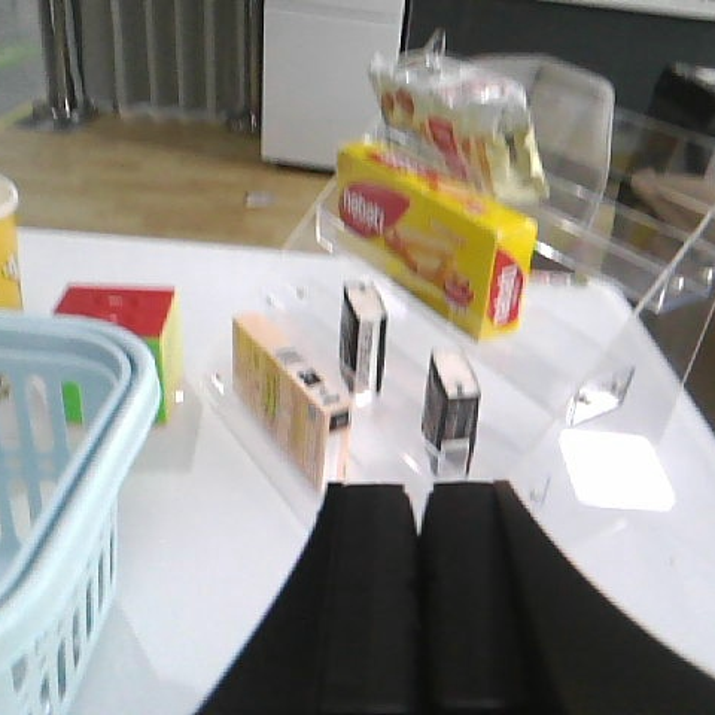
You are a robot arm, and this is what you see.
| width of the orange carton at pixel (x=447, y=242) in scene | 8.6 cm |
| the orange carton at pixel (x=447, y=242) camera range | 50.3 cm |
